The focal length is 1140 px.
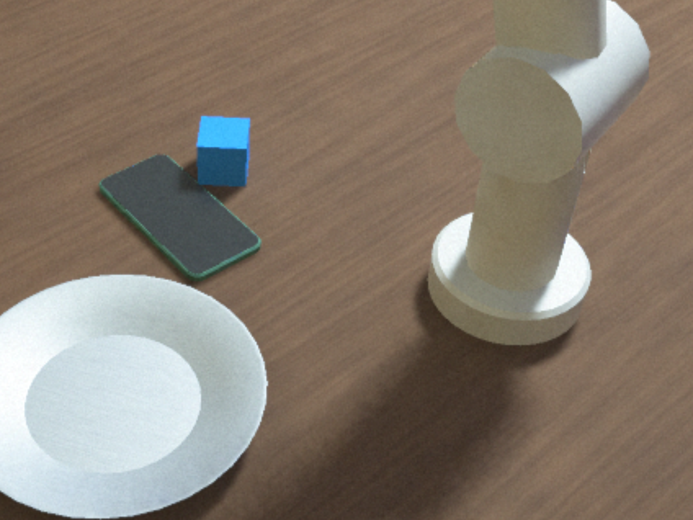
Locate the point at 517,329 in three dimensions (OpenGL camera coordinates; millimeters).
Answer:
(123, -50, -832)

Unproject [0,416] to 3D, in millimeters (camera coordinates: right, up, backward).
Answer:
(-233, -105, -755)

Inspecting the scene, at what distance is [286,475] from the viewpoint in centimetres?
75.1

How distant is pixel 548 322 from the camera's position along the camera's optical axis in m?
0.83

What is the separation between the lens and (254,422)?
75.4cm

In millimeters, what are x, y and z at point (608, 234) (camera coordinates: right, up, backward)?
(213, 21, -945)

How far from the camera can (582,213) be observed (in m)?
0.96

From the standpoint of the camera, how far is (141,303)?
83.4 cm

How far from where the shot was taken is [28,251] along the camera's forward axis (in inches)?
34.79

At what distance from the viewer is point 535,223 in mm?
793

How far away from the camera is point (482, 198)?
80.8cm

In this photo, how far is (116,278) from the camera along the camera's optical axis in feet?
2.76
